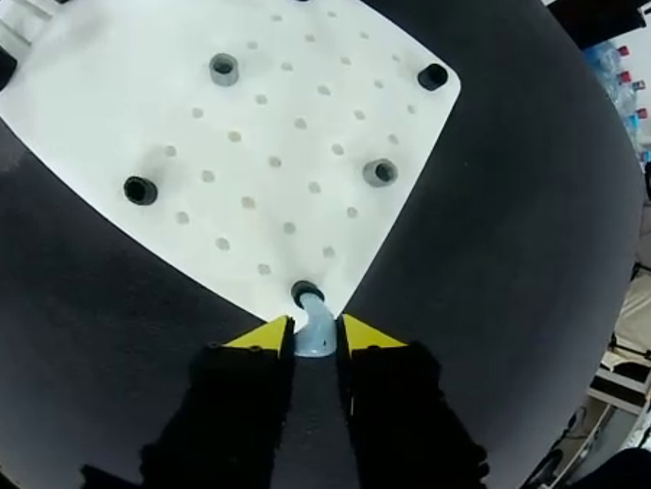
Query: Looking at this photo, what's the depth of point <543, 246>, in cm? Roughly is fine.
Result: 18 centimeters.
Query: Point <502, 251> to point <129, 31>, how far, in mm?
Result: 236 millimeters.
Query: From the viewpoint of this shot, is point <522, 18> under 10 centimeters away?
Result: No.
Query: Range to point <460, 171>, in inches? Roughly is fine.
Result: 6 inches.
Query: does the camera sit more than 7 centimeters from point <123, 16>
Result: Yes.
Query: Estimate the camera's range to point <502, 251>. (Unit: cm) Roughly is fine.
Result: 16 centimeters.
